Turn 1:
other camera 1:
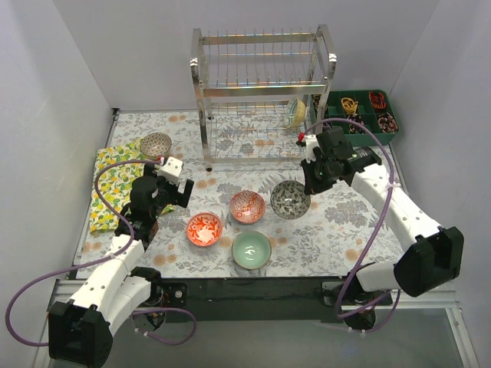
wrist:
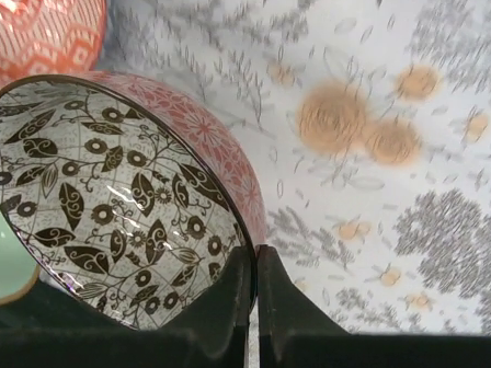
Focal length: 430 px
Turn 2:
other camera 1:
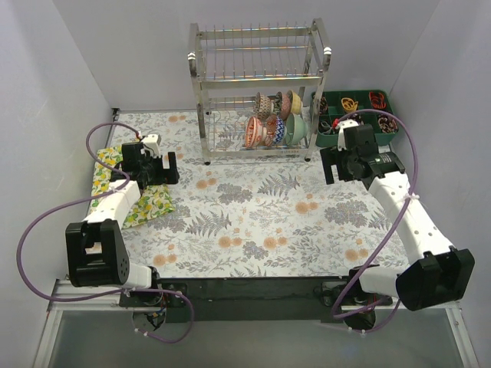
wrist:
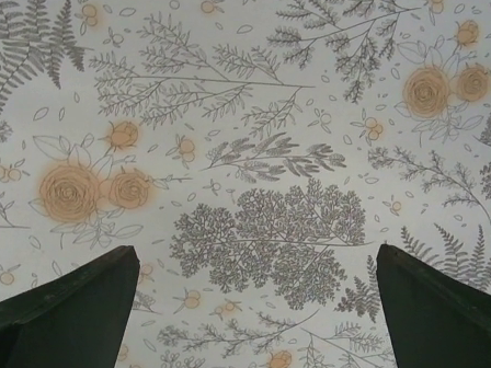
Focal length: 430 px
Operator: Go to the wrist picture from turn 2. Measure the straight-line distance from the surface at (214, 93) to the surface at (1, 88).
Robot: 14.2 cm.
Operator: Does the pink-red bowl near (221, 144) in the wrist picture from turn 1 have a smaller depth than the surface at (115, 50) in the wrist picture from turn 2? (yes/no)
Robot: Yes.
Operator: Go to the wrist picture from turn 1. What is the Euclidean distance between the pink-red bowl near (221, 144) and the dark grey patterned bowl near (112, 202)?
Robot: 8.1 cm.
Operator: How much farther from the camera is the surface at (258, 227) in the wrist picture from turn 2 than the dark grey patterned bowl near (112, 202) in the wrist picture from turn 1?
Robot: 13.1 cm.
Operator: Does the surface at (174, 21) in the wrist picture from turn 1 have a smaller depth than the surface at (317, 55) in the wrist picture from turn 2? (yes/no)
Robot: Yes.
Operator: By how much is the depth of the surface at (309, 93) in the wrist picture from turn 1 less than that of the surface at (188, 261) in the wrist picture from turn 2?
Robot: 5.6 cm.
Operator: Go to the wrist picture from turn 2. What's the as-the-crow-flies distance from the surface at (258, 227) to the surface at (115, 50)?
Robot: 16.2 cm.
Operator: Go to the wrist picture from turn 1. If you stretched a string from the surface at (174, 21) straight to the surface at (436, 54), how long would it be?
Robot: 16.1 cm.
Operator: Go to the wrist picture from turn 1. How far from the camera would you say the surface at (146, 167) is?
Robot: 19.5 cm.
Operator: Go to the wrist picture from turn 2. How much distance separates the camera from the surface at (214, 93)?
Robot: 31.3 cm.
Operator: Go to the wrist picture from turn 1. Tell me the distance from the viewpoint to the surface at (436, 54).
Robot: 25.1 cm.
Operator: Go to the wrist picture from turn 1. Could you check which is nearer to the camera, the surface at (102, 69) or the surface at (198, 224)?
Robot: The surface at (198, 224).
